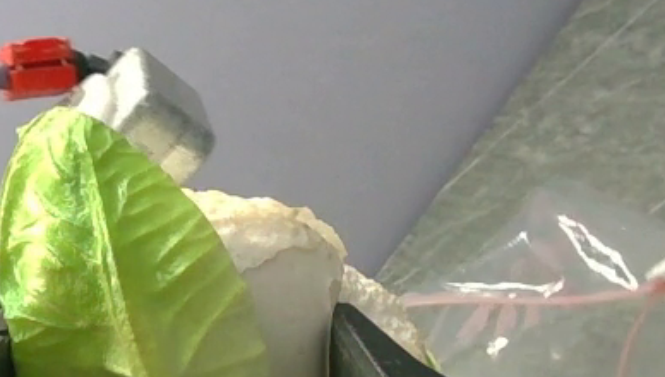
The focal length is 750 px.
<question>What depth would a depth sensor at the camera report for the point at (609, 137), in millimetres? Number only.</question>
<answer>685</answer>
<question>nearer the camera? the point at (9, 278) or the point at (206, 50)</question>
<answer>point at (9, 278)</answer>
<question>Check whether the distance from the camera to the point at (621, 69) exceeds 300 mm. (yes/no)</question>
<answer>yes</answer>
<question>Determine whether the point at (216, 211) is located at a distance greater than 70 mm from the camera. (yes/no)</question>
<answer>yes</answer>
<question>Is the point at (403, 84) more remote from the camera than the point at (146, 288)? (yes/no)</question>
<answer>yes</answer>
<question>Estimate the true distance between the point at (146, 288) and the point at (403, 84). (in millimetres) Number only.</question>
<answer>733</answer>
